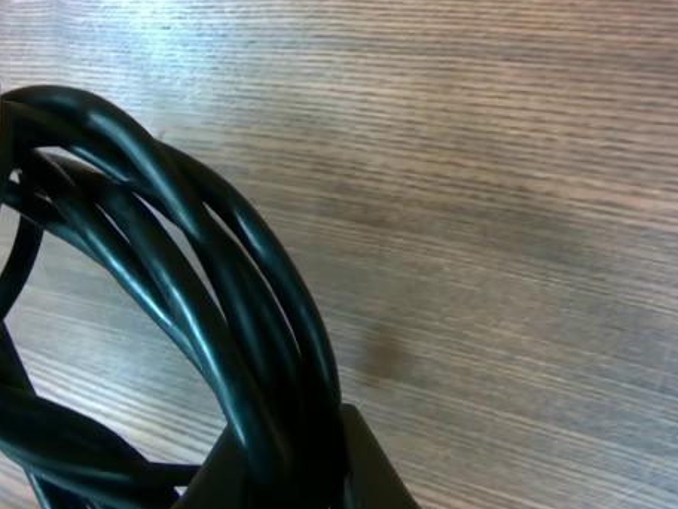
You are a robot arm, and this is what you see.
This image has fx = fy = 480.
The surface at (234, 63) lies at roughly 20.7 cm from the camera.
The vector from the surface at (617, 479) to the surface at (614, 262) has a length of 8.6 cm.
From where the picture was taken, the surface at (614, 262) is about 18.3 cm away.
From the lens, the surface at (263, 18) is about 20.1 cm away.
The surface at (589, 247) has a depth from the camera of 18.4 cm.
